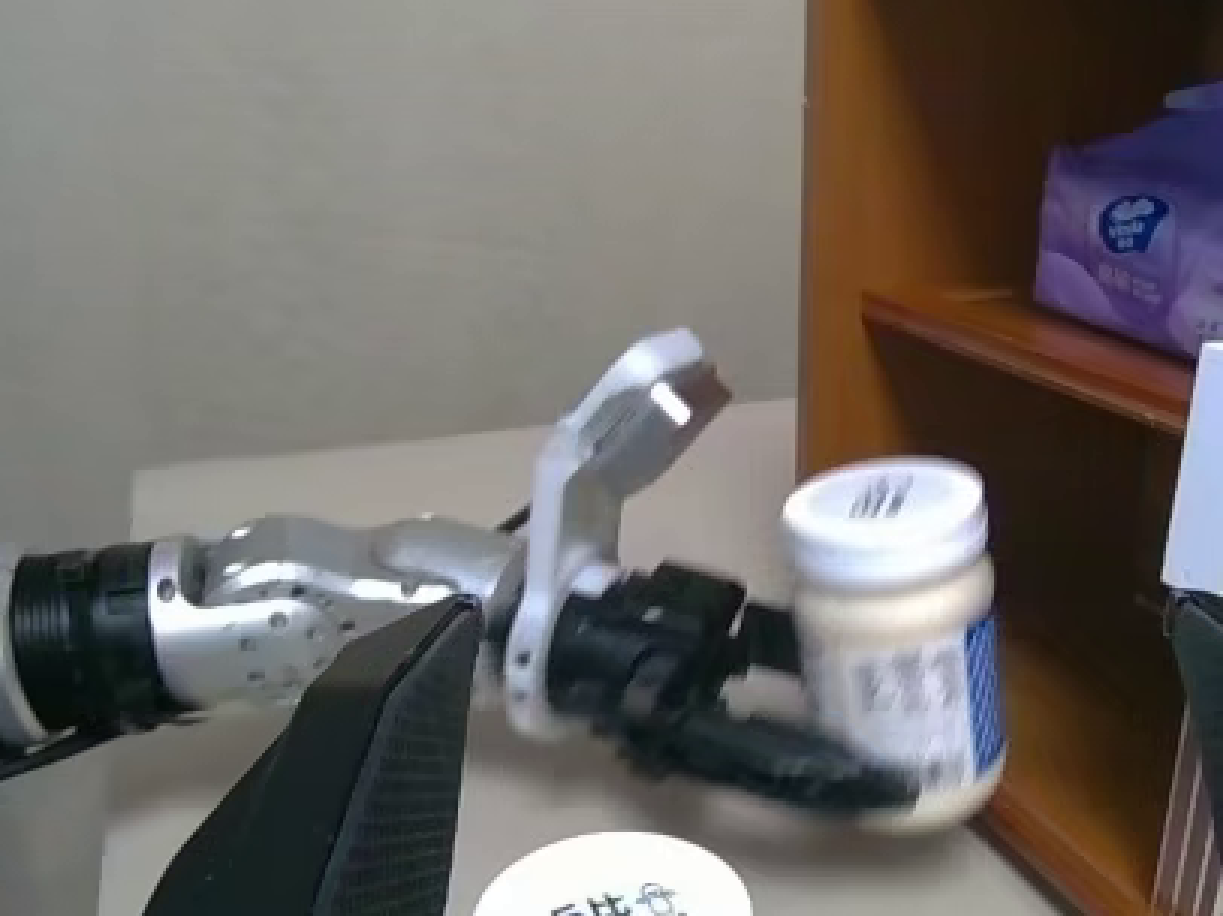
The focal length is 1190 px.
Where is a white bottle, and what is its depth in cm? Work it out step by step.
Position in the image: (884, 534)
Edges: (879, 462), (918, 831)
Span in the image = sqrt((918 - 879)**2 + (831 - 462)**2) = 371 px
Actual span ~ 10.1 cm
Depth = focal length * actual span / span in the image = 1190 * 10.1 / 371 = 32.4 cm
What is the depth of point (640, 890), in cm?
21.9
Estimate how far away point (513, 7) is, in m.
0.854
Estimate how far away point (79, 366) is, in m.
0.868
